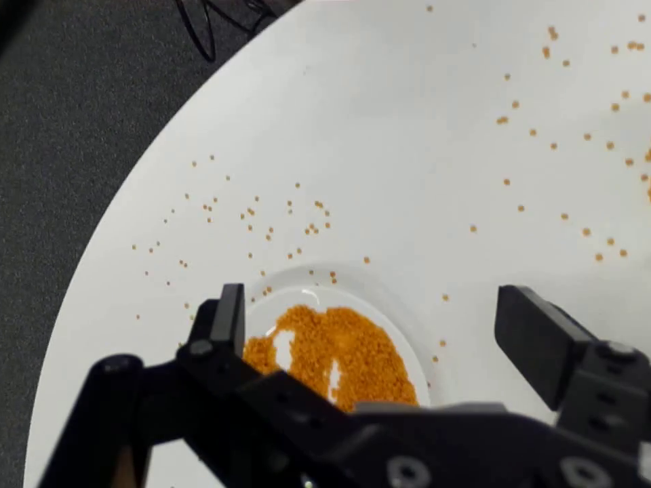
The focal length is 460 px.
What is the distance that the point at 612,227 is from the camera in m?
0.338

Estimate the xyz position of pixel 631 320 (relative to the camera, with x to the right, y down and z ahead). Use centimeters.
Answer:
(20.2, 5.1, 33.2)

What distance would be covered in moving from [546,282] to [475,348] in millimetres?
69

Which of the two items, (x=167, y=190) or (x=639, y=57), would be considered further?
(x=167, y=190)

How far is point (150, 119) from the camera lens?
143.7 cm

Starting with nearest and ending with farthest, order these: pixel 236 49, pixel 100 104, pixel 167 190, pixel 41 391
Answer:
pixel 167 190 < pixel 41 391 < pixel 236 49 < pixel 100 104

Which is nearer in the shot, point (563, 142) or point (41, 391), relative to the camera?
point (563, 142)

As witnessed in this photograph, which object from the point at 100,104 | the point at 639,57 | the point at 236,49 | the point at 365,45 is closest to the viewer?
the point at 639,57

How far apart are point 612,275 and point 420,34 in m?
0.231

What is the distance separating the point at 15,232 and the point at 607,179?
1.872 metres

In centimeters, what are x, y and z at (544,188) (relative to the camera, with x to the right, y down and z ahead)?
(15.6, -4.0, 35.4)

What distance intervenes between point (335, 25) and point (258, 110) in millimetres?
102

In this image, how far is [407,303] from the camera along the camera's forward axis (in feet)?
1.251

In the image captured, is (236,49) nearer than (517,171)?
No

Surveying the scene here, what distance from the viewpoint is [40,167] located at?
160.1cm

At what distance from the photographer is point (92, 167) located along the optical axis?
1514 millimetres

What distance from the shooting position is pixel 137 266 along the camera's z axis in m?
0.479

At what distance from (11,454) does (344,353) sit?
179.8 centimetres

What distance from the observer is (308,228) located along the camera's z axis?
0.414m

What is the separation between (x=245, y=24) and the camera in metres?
1.327

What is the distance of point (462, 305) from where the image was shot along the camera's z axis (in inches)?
14.48

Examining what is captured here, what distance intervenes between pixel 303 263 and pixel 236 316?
0.281 metres

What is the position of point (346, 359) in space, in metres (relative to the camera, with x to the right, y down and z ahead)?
(0.017, 0.096, 0.387)
